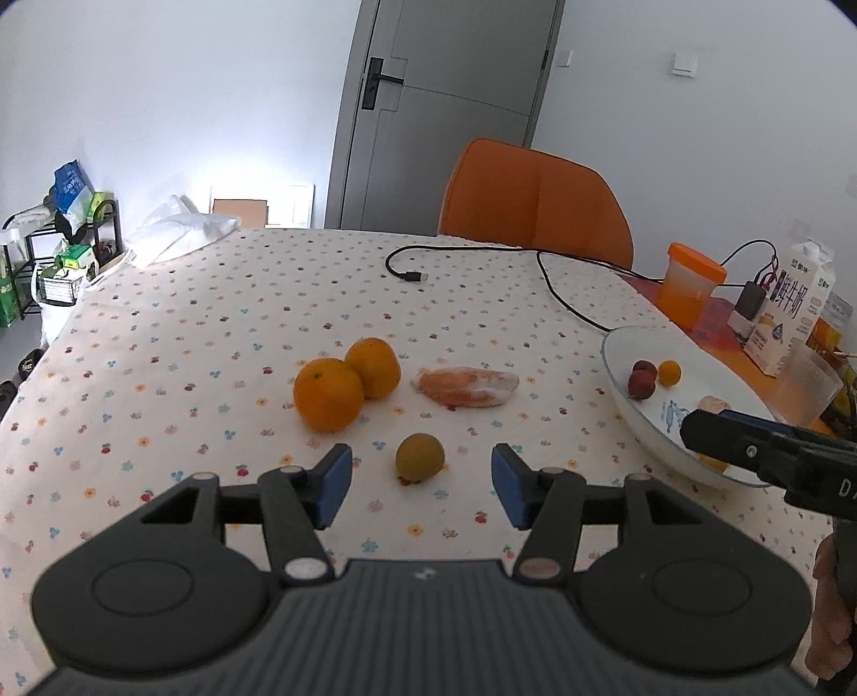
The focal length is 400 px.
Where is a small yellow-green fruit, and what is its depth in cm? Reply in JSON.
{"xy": [419, 456], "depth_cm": 20.4}
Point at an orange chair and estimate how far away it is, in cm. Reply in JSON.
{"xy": [536, 204], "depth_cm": 80.7}
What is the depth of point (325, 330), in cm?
31.5
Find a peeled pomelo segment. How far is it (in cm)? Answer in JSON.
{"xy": [464, 387], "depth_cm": 26.2}
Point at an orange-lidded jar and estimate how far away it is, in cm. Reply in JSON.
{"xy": [691, 284], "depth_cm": 47.6}
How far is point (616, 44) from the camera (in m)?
1.008
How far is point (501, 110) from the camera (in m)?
1.527
